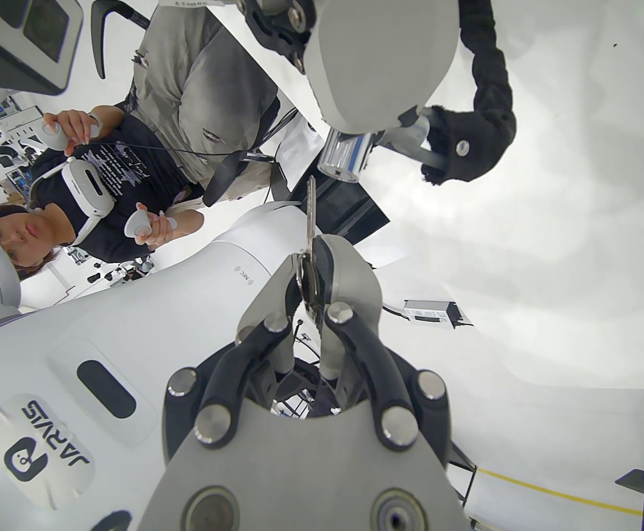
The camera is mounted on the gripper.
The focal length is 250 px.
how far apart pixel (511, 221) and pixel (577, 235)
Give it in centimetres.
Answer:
approx 7.2 centimetres
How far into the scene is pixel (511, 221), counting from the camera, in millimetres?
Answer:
The depth is 312 millimetres.
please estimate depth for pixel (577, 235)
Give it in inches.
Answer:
Its depth is about 10.8 inches.
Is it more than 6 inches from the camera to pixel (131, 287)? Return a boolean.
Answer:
true
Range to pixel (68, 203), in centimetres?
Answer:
I'd estimate 60.7 centimetres.
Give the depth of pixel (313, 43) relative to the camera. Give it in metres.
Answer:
0.065 metres.
